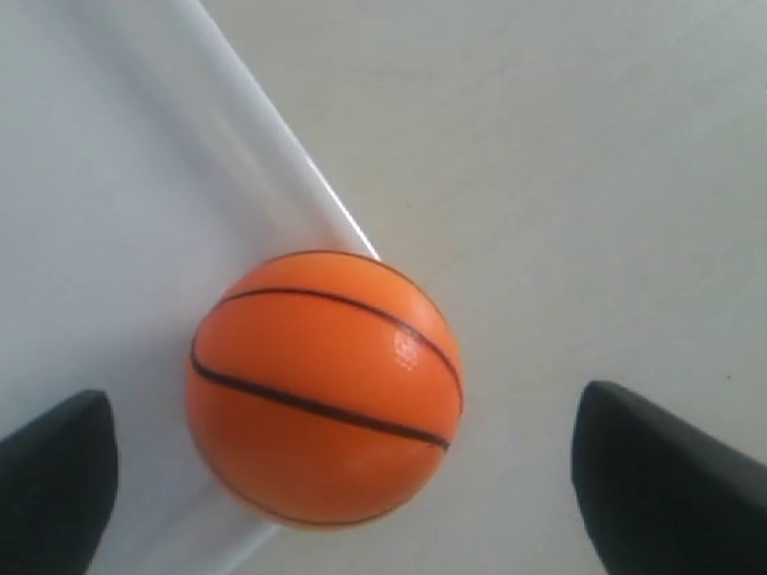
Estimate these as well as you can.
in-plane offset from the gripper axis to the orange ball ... Left 0.6 cm and up 1.6 cm.
